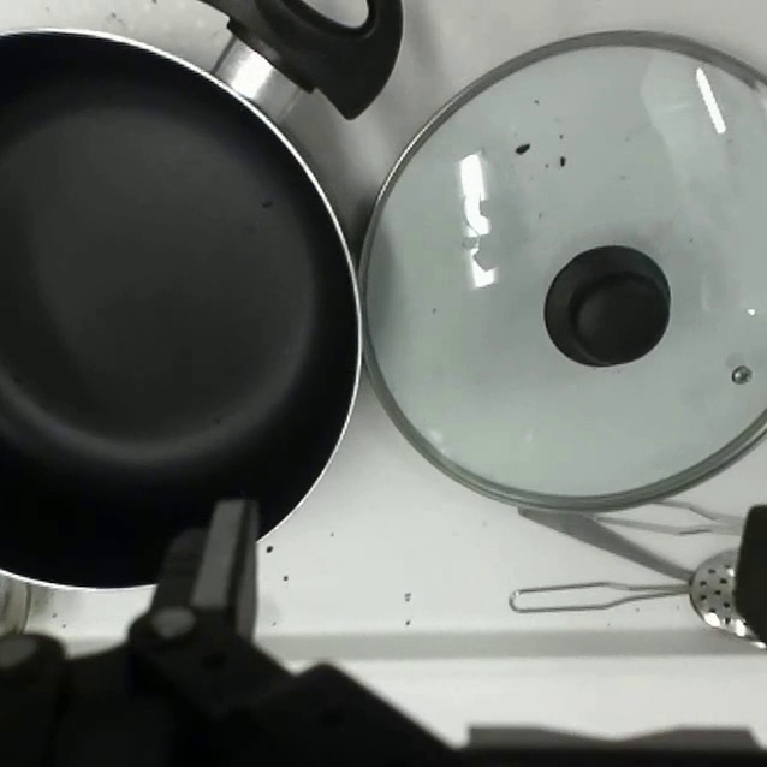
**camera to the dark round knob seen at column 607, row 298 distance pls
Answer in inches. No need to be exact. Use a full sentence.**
From the lens, the dark round knob seen at column 607, row 298 is about 17 inches away.

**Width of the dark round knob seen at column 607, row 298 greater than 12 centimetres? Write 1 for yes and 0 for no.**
0

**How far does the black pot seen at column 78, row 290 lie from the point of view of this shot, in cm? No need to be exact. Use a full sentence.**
The distance from the camera to the black pot seen at column 78, row 290 is 48 centimetres.

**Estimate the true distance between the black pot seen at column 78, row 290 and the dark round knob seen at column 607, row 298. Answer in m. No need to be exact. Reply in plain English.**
Straight-line distance, the black pot seen at column 78, row 290 to the dark round knob seen at column 607, row 298: 0.28 metres.

